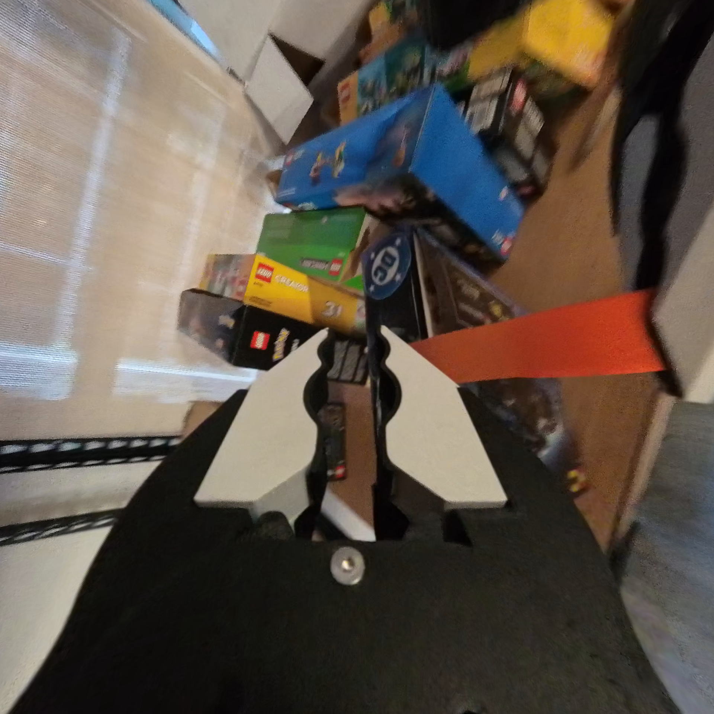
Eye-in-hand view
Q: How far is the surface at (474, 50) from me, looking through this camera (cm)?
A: Around 28.3 cm.
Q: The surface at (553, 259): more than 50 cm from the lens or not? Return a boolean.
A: False
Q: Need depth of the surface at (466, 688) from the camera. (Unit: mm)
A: That's 38 mm.
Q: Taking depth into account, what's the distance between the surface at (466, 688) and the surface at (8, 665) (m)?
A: Around 0.870 m, point to point.
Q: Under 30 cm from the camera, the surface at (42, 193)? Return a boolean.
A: False
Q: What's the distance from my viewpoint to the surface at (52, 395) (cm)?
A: Looks like 45.7 cm.
